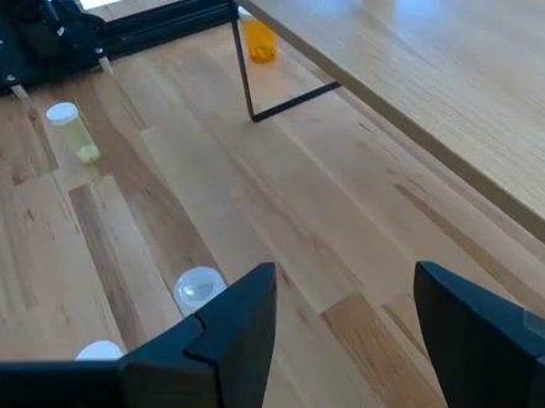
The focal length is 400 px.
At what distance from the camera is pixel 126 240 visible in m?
0.366

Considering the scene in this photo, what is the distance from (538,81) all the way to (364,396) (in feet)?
0.749

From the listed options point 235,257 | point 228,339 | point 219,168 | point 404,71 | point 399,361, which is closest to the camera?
point 228,339

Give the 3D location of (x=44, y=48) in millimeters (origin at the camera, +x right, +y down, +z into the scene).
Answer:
(-281, -194, 529)

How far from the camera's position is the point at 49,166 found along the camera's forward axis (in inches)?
17.31

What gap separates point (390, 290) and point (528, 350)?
0.855ft

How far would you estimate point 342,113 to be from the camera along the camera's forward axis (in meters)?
0.450

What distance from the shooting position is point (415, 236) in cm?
33.5

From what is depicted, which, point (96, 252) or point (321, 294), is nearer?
point (321, 294)

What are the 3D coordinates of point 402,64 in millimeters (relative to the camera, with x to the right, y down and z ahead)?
(83, -89, 248)

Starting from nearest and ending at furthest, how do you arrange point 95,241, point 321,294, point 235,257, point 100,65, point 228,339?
1. point 228,339
2. point 321,294
3. point 235,257
4. point 95,241
5. point 100,65

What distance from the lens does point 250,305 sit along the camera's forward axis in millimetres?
79

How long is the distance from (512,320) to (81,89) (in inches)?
22.24

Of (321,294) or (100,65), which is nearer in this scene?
(321,294)

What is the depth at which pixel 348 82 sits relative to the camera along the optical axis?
9.91 inches

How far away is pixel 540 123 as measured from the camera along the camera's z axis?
201 mm

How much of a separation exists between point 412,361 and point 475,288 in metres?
0.217

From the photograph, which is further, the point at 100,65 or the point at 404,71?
the point at 100,65

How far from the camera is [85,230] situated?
37.9 cm

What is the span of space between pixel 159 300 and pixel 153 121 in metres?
0.233

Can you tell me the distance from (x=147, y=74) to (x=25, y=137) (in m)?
0.160

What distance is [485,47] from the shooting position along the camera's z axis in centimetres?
25.2

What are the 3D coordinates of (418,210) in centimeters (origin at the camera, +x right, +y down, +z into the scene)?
(13.4, 0.6, 35.2)
